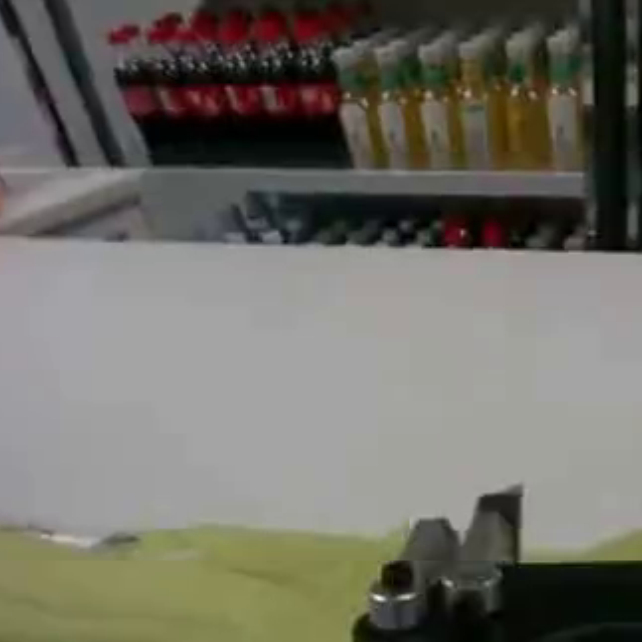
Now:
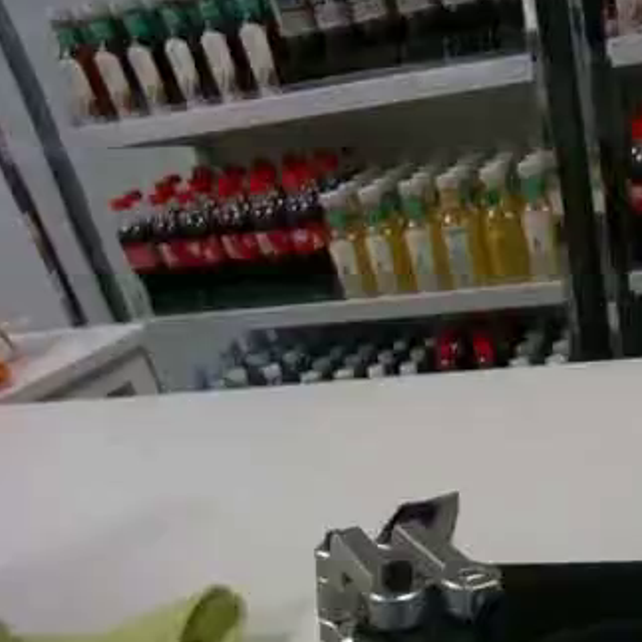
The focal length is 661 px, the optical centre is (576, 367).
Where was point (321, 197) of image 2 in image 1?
[334, 54]
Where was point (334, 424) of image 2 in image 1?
[338, 288]
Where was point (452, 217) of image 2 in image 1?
[472, 91]
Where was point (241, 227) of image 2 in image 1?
[246, 78]
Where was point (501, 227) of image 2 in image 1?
[524, 108]
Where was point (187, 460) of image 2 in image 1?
[182, 309]
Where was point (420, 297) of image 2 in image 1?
[432, 174]
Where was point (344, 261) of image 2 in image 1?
[355, 127]
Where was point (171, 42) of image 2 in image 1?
out of view
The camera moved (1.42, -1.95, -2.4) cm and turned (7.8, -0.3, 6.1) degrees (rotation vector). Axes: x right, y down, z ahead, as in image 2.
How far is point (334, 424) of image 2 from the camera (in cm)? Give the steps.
Match in image 1: (338, 288)
Lens distortion: small
With the camera's turn undone = (338, 288) rotated by (-7.8, 0.3, -6.1) degrees = (341, 404)
Parallax in y = 404 - 424 = -20 px
Pixels from centre = 404 - 367 = 37 px
Depth = (focal length × move down - pixels from centre × move ahead) / parallax = (661 × (-1.95) - 37 × (-2.4)) / (-20) = (-1288.95 - (-88.8)) / (-20) = -1200.15 / (-20) = 60.0 cm
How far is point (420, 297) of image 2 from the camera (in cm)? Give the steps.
Match in image 1: (432, 174)
Lens distortion: small
With the camera's turn undone = (432, 174) rotated by (-7.8, 0.3, -6.1) degrees = (425, 284)
Parallax in y = 284 - 297 = -13 px
Pixels from centre = 284 - 367 = -83 px
Depth = (focal length × move down - pixels from centre × move ahead) / parallax = (661 × (-1.95) - (-83) × (-2.4)) / (-13) = (-1288.95 - 199.2) / (-13) = -1488.15 / (-13) = 114.5 cm
